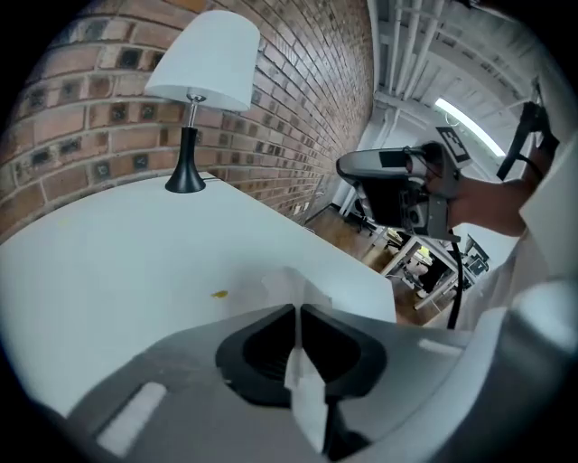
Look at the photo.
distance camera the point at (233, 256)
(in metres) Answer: 0.170
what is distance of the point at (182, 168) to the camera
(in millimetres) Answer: 233
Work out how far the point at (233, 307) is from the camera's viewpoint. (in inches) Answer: 4.7
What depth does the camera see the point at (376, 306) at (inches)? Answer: 7.0
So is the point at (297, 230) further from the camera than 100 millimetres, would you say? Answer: Yes.
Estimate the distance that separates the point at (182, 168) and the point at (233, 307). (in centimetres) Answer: 30.5
